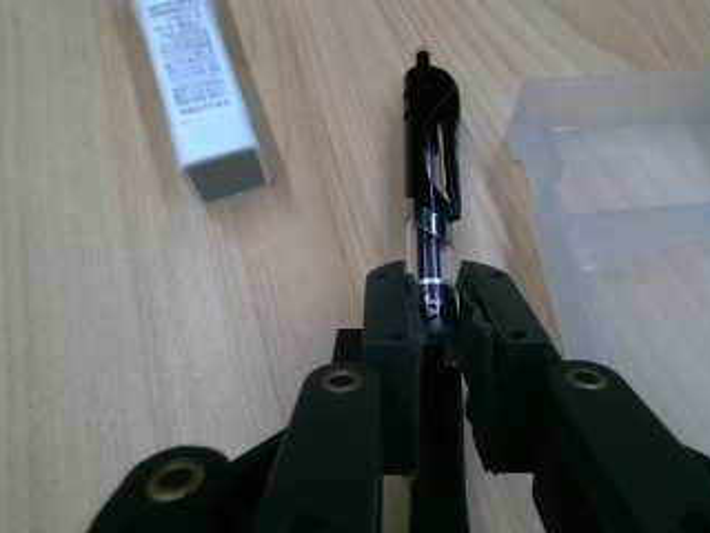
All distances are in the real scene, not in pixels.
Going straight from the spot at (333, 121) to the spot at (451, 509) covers 10.9cm.
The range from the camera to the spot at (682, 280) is 12.2cm.
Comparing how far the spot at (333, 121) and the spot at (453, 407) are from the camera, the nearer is the spot at (453, 407).
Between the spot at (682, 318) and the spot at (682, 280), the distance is 1.1cm.
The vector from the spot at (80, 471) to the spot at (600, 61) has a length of 18.6cm.
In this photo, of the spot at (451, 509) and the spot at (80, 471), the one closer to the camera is the spot at (451, 509).
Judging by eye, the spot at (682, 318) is 11.8cm from the camera.
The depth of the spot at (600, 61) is 15.4cm.
